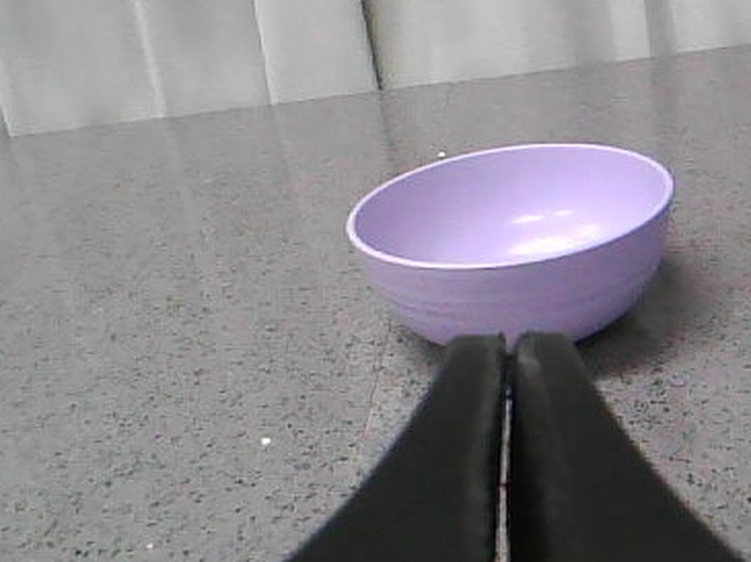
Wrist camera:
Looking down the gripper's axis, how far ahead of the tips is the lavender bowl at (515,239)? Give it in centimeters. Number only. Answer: 32.0
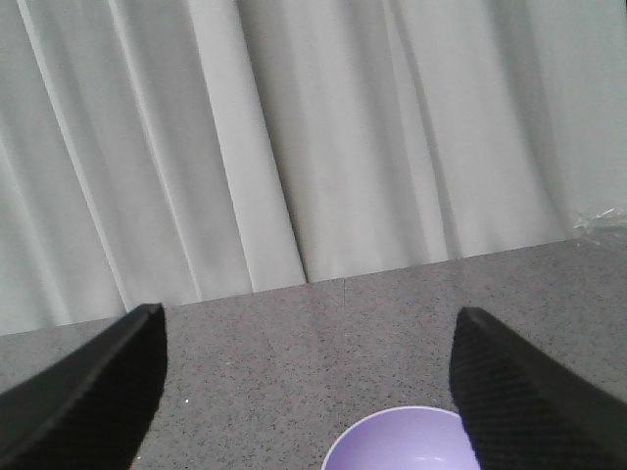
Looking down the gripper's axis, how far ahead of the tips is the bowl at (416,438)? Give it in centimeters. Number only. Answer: 20.9
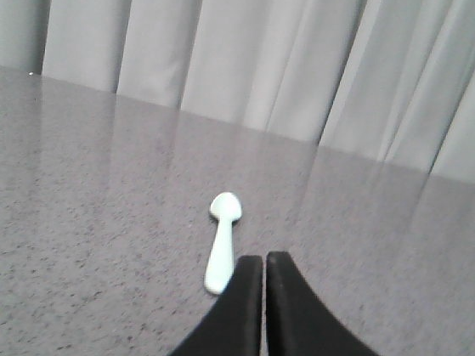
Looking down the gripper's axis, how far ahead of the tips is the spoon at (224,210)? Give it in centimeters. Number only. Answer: 28.1
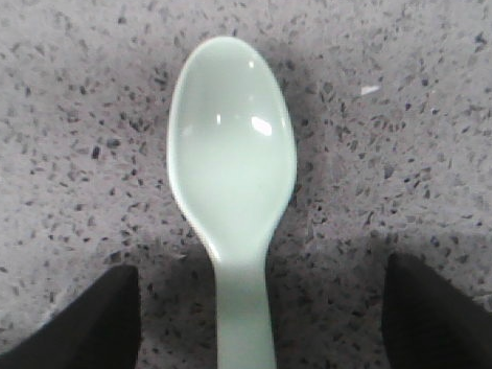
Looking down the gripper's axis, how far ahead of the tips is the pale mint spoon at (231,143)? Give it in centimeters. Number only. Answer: 2.5
